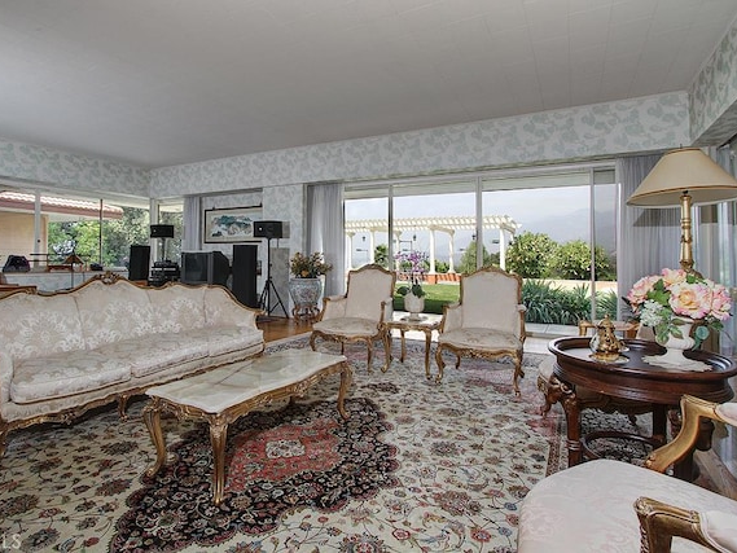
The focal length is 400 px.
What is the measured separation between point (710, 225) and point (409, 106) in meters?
3.49

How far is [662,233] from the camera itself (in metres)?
4.83

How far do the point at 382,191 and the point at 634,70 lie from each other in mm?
3610

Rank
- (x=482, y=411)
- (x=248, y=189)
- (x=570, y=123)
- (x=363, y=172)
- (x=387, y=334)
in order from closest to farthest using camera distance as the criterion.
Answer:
(x=482, y=411), (x=387, y=334), (x=570, y=123), (x=363, y=172), (x=248, y=189)

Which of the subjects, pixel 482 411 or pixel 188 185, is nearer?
pixel 482 411

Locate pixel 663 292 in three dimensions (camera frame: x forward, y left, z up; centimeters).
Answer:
(185, -132, -7)

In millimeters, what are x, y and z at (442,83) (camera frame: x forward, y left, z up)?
(4282, -774, 2038)

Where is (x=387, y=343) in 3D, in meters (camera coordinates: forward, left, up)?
(4.14, -0.19, -0.69)

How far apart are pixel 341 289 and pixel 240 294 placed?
1762mm

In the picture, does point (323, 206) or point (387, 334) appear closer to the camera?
point (387, 334)

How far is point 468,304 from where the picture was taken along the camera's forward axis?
404 centimetres

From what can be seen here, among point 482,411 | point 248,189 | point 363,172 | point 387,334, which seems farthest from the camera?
point 248,189

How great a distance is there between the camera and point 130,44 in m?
3.42

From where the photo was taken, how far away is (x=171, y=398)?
1935 millimetres

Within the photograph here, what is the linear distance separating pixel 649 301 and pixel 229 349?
299 centimetres

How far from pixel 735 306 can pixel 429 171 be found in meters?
3.73

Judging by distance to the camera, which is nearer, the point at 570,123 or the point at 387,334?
the point at 387,334

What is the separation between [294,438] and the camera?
2402mm

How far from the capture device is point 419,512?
1.72m

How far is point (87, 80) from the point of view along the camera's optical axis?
4.12m

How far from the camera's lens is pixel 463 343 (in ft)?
11.3

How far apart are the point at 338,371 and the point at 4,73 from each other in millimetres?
4510

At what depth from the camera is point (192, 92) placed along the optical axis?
4.45 m
